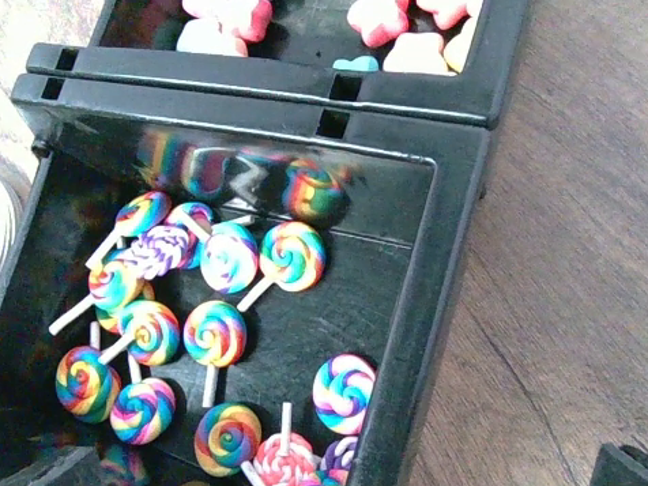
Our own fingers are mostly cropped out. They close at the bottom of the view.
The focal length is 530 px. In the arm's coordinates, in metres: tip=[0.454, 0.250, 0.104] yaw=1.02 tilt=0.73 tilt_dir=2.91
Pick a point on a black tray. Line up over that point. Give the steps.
Black tray: pixel (287, 67)
Spot straight below the gripper: (358, 473)
Gap right in the image ~ -0.016 m
Gap up in the image ~ 0.091 m
Image right, in the arm's axes = (cos(yaw), sin(yaw)) = (cos(1.02), sin(1.02)) = (0.523, 0.852)
Image up, in the arm's axes = (-sin(yaw), cos(yaw)) = (-0.852, 0.523)
Move = gap right * image right + gap up * image up = -0.016 * (0.523, 0.852) + 0.091 * (-0.852, 0.523) = (-0.086, 0.034) m
Target = tip + move = (0.454, 0.250) + (-0.086, 0.034) = (0.368, 0.284) m
Length of the move = sqrt((-0.086)**2 + 0.034**2) = 0.092 m
Lined up before the move (within 0.02 m)? 0.092 >= 0.02, so no
